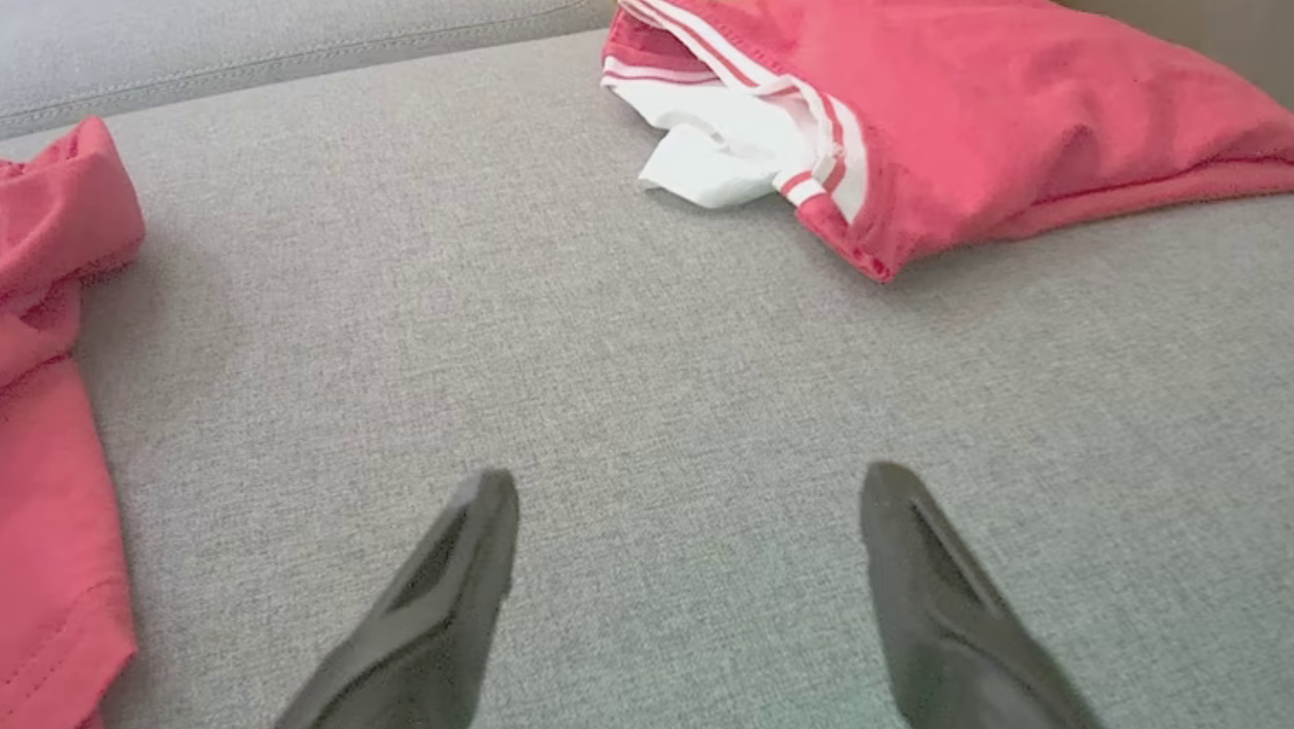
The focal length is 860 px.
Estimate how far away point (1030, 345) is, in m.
0.230
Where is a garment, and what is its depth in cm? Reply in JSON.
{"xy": [955, 111], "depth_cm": 26.5}
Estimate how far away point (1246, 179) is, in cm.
28.3
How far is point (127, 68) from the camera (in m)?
0.581
